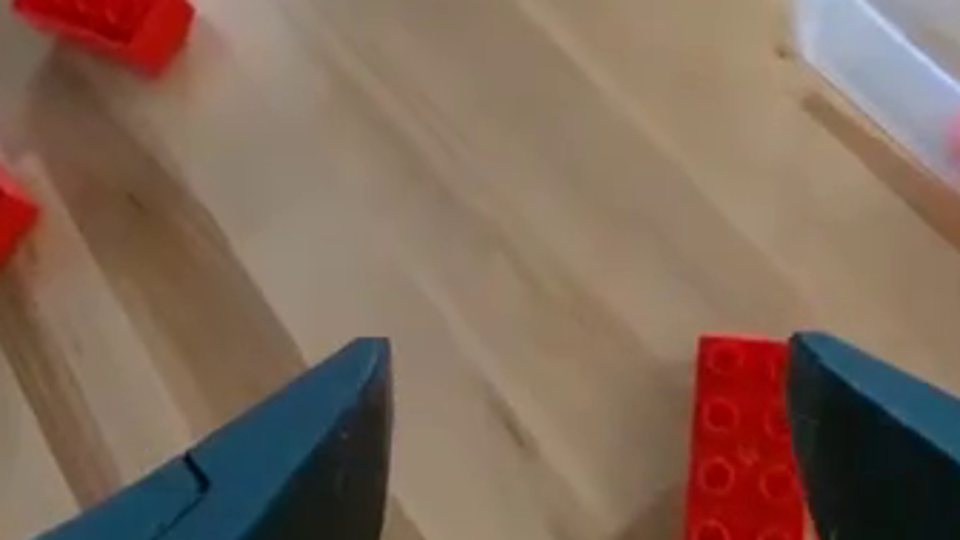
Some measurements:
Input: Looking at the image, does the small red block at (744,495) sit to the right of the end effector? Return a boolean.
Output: True
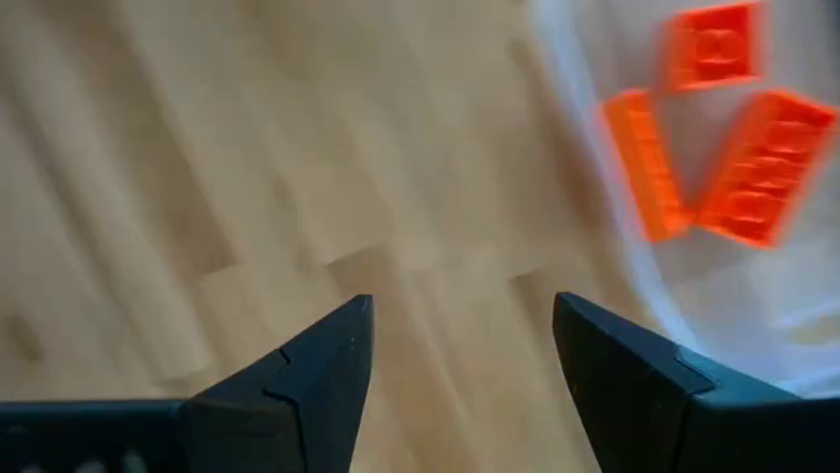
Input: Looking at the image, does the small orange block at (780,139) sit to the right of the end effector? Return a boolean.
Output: True
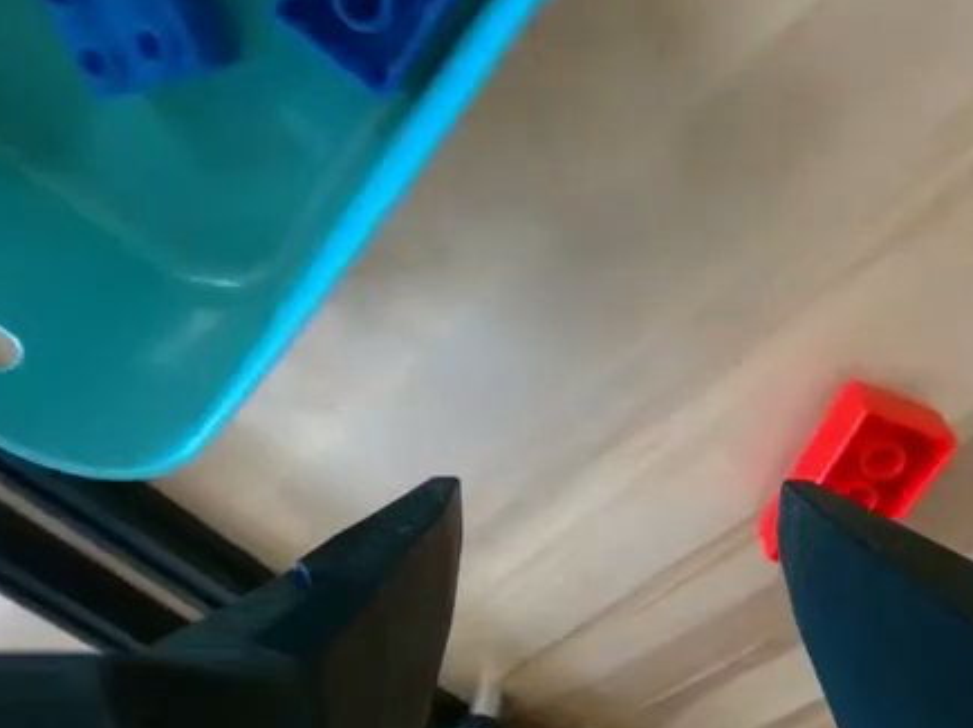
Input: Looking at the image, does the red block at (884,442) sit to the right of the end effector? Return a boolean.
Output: True
